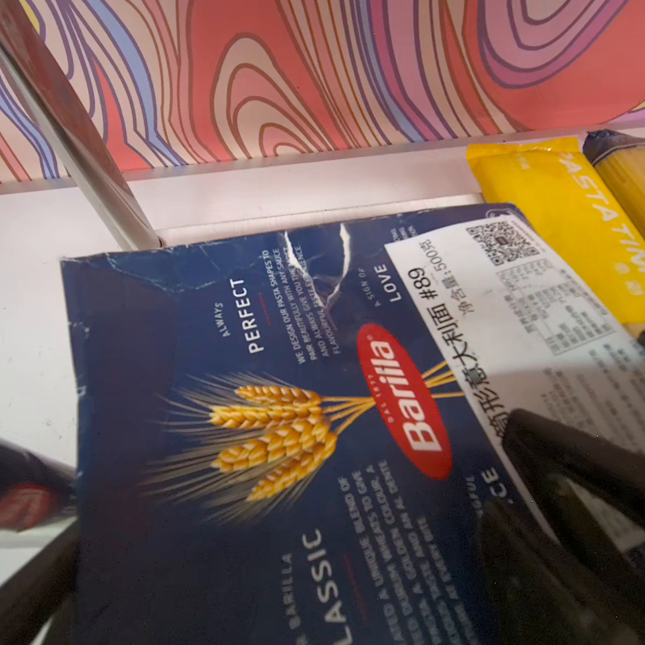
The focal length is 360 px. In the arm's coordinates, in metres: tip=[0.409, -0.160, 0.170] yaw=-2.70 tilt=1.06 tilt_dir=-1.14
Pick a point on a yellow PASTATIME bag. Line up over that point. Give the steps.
Yellow PASTATIME bag: at (542, 176)
Where the gripper would land: (295, 525)
Gap right in the image ≈ 0.175 m
Gap up in the image ≈ 0.207 m
Image right, in the arm's axes = (cos(yaw), sin(yaw)) = (cos(-2.70), sin(-2.70)) = (-0.904, -0.427)
Image up, in the arm's axes = (-sin(yaw), cos(yaw)) = (0.427, -0.904)
Move = gap right × image right + gap up × image up = 0.175 × (-0.904, -0.427) + 0.207 × (0.427, -0.904) = (-0.070, -0.262) m
New position = tip + move = (0.409, -0.160) + (-0.070, -0.262) = (0.339, -0.422) m
Distance to move = √((-0.070)² + (-0.262)²) = 0.271 m
Lined up before the move (within 0.02 m)? 0.271 ≥ 0.02, so no
